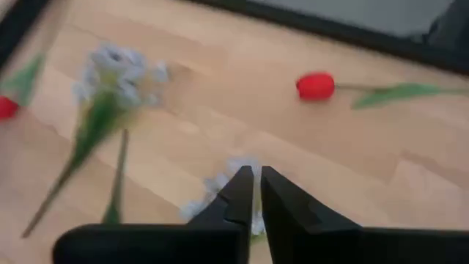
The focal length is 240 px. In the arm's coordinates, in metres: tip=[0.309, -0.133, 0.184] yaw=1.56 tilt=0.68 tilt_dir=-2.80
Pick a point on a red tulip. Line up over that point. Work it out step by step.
Red tulip: pixel (315, 86)
Where the gripper would land: (287, 189)
Error right in the picture: about 0.042 m
Error up in the picture: about 0.119 m
Picture right, in the arm's axes = (cos(yaw), sin(yaw)) = (cos(1.56), sin(1.56)) = (0.011, 1.000)
Picture up, in the arm's axes = (-sin(yaw), cos(yaw)) = (-1.000, 0.011)
Move = error right * picture right + error up * picture up = 0.042 * (0.011, 1.000) + 0.119 * (-1.000, 0.011) = (-0.119, 0.043) m
New position = tip + move = (0.309, -0.133) + (-0.119, 0.043) = (0.190, -0.090) m
Distance to move = sqrt((-0.119)^2 + 0.043^2) = 0.127 m
Lined up before the move (within 0.02 m)? 0.127 >= 0.02, so no
